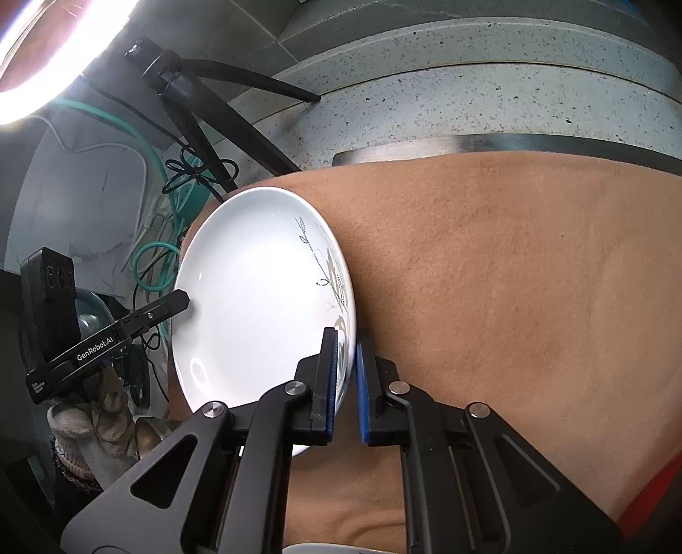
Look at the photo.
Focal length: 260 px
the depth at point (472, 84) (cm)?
~16.6 cm.

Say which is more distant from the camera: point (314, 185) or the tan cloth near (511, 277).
Point (314, 185).

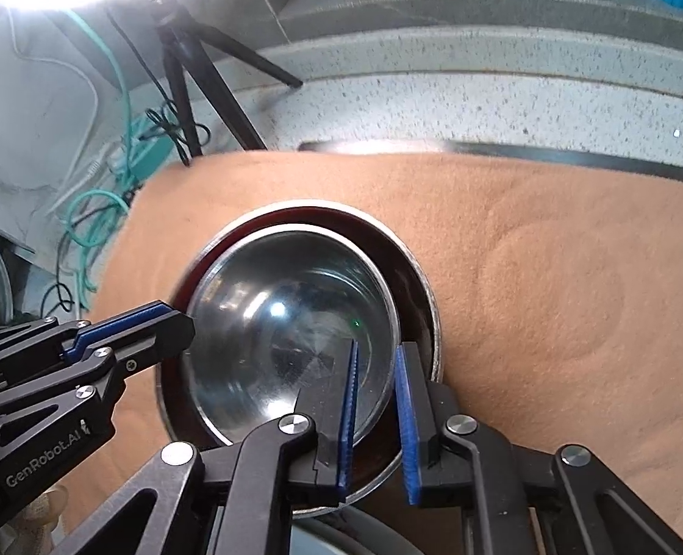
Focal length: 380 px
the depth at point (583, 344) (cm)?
~17.1 cm.

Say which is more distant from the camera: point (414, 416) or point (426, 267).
Point (426, 267).

